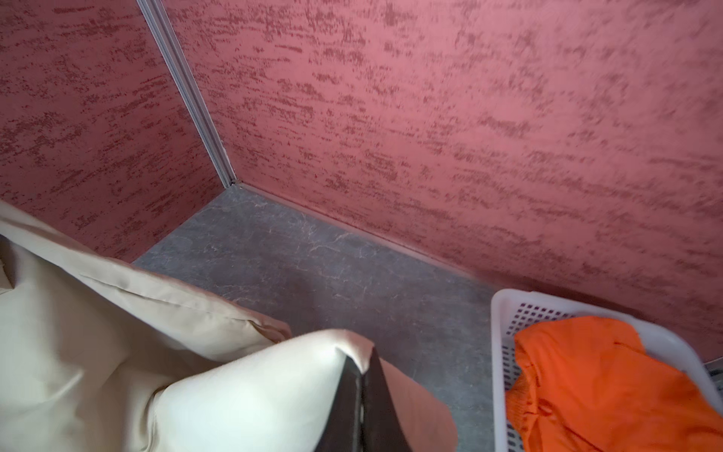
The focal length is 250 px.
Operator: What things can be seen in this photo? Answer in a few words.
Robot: Cream cloth, basket, orange cloth, gripper, patterned walls
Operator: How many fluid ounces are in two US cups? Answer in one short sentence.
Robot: There are 16 US fluid ounces in two US cups.
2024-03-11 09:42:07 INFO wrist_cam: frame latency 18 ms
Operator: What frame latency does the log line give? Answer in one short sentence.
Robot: The frame latency is 18 ms.
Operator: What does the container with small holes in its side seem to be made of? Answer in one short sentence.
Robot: It seems to be made of plastic.
Operator: Find the distance between the basket at 499,371 and the camera.
Robot: 34.7 cm.
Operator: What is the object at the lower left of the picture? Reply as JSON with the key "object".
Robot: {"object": "cream-coloured cloth"}
